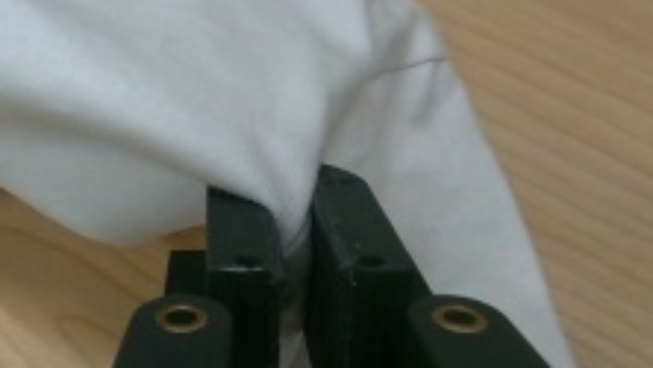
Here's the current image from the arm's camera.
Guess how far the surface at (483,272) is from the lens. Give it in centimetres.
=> About 13.0 centimetres.
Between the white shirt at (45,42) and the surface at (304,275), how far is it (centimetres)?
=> About 5.2 centimetres.
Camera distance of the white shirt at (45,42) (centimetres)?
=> About 9.1 centimetres.
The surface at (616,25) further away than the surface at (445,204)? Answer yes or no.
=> Yes.
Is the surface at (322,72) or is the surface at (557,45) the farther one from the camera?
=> The surface at (557,45).
